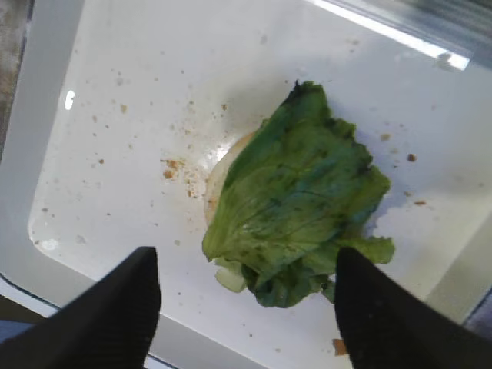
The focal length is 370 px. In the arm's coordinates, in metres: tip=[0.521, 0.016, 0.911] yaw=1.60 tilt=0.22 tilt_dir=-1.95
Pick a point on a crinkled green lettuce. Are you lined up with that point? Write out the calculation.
Crinkled green lettuce: at (303, 188)
Spot straight below the gripper: (268, 218)
Offset right in the picture ≈ 0.014 m
Offset up in the picture ≈ 0.013 m
Picture right, in the arm's axes = (cos(yaw), sin(yaw)) = (cos(1.60), sin(1.60)) = (-0.029, 1.000)
Picture up, in the arm's axes = (-sin(yaw), cos(yaw)) = (-1.000, -0.029)
Move = offset right × picture right + offset up × picture up = 0.014 × (-0.029, 1.000) + 0.013 × (-1.000, -0.029) = (-0.013, 0.014) m
Target = tip + move = (0.521, 0.016) + (-0.013, 0.014) = (0.508, 0.030) m
Distance to move = √((-0.013)² + 0.014²) = 0.019 m
Lined up (within 0.02 m)? 0.019 < 0.02, so yes
